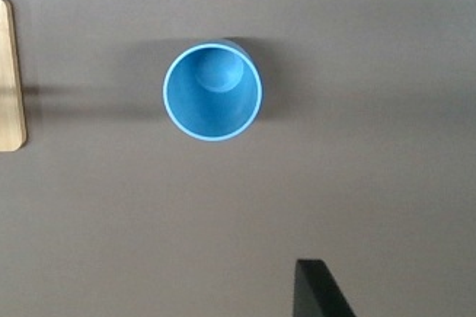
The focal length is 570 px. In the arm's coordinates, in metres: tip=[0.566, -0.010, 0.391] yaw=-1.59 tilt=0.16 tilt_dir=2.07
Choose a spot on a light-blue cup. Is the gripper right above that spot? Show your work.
Light-blue cup: at (213, 89)
Where the gripper would land: (212, 73)
Error right in the image ≈ 0.000 m
Error up in the image ≈ -0.015 m
Image right, in the arm's axes = (cos(yaw), sin(yaw)) = (cos(-1.59), sin(-1.59)) = (-0.019, -1.000)
Image up, in the arm's axes = (-sin(yaw), cos(yaw)) = (1.000, -0.019)
Move = error right × image right + error up × image up = 0.000 × (-0.019, -1.000) + (-0.015) × (1.000, -0.019) = (-0.015, 0.000) m
New position = tip + move = (0.566, -0.010) + (-0.015, 0.000) = (0.551, -0.010) m
Length of the move = √((-0.015)² + 0.000²) = 0.015 m
Lined up (within 0.02 m)? 0.015 < 0.02, so yes
